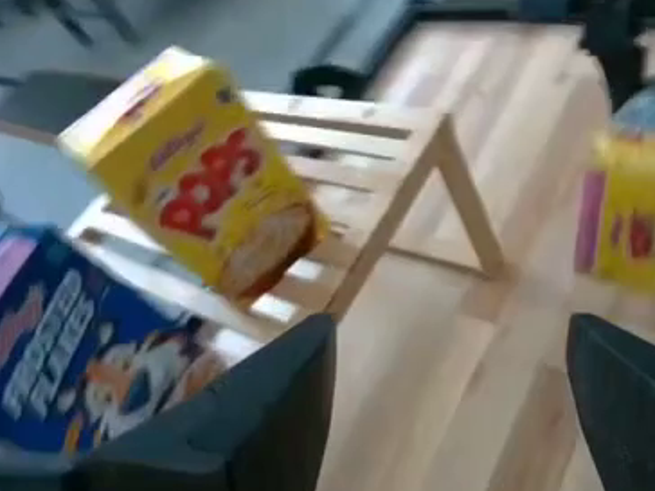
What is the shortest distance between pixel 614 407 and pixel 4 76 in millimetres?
4620

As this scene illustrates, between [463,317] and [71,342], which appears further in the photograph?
[463,317]

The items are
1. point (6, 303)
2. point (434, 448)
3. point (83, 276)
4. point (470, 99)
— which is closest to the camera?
point (6, 303)

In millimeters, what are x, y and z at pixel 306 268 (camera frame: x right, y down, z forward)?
(-11, 13, 339)

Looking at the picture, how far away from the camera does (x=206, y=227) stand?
0.962 ft

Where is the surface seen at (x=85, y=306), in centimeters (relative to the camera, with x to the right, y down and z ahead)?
(-9.7, 2.5, 25.1)

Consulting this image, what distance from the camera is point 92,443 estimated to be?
25.7 centimetres

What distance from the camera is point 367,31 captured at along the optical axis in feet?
8.374

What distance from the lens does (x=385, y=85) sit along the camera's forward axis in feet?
2.358

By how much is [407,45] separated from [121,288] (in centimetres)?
59.8

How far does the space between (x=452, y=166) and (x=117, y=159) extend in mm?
219

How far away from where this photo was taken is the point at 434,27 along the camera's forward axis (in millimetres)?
751

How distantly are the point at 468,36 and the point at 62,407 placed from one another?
631mm

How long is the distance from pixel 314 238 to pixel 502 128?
0.331 metres

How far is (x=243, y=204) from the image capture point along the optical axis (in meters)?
0.300

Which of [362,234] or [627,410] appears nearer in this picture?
[627,410]

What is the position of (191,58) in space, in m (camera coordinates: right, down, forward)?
(-0.061, -0.086, 0.276)

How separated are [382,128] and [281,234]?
115 millimetres

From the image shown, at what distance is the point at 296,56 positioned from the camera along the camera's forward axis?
2.691 m

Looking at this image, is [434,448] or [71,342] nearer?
[71,342]

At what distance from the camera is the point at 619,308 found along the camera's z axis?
41.3 cm

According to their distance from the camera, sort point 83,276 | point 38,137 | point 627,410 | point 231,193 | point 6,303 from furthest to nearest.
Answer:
point 38,137
point 231,193
point 83,276
point 6,303
point 627,410

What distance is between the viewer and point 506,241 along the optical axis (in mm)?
497
